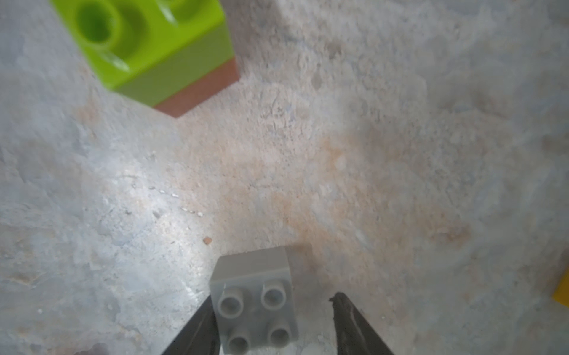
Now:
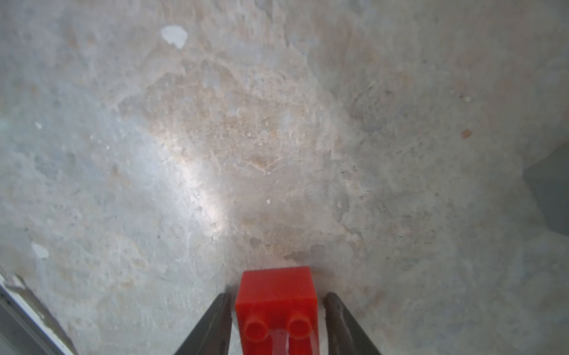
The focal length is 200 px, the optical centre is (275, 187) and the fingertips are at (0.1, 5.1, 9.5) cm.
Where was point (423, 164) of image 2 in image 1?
[177, 267]
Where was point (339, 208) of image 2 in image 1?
[110, 310]
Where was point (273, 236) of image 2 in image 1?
[53, 340]
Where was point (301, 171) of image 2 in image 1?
[65, 282]
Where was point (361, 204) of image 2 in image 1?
[130, 304]
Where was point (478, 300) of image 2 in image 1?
out of view
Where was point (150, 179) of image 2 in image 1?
out of view
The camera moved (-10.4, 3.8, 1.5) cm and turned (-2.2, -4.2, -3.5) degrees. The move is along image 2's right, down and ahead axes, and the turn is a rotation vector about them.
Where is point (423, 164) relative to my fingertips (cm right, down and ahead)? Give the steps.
Match in image 1: (177, 267)
Lens distortion: small
Without the rotation = (177, 267) rotated by (2.2, 4.2, 3.5) degrees = (192, 250)
Shift in x = 192 - 423 = -231 px
Pixels from centre = 192 - 275 = -83 px
Depth = (focal length * move right - pixels from centre * move ahead) / shift = (200 * (-10.4) - (-83) * 1.5) / (-231) = (-2080 - (-124.5)) / (-231) = -1955.5 / (-231) = 8.5 cm
Right of the camera = (x - centre x) * depth / focal length = (423 - 275) * 8.5 / 200 = 6.3 cm
Down from the camera = (y - centre y) * depth / focal length = (164 - 187) * 8.5 / 200 = -1.0 cm
From the fingertips = (right, down, depth) - fingertips = (6.3, -1.0, 8.5) - (0.1, 5.1, 9.5) = (6.2, -6.1, -1.0) cm
Between the fingers? no
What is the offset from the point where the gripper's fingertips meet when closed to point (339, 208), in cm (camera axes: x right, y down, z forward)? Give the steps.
Match in image 1: (110, 310)
Lens distortion: small
Without the rotation = (110, 310) rotated by (2.2, 4.2, 3.5) degrees = (130, 284)
Shift in x = 130 - 339 = -209 px
Pixels from centre = 130 - 275 = -145 px
Depth = (focal length * move right - pixels from centre * move ahead) / shift = (200 * (-10.4) - (-145) * 1.5) / (-209) = (-2080 - (-217.5)) / (-209) = -1862.5 / (-209) = 8.9 cm
Right of the camera = (x - centre x) * depth / focal length = (339 - 275) * 8.9 / 200 = 2.8 cm
Down from the camera = (y - centre y) * depth / focal length = (208 - 187) * 8.9 / 200 = 0.9 cm
From the fingertips = (right, down, depth) - fingertips = (2.8, 0.9, 8.9) - (0.1, 5.1, 9.5) = (2.7, -4.2, -0.6) cm
Between the fingers? no
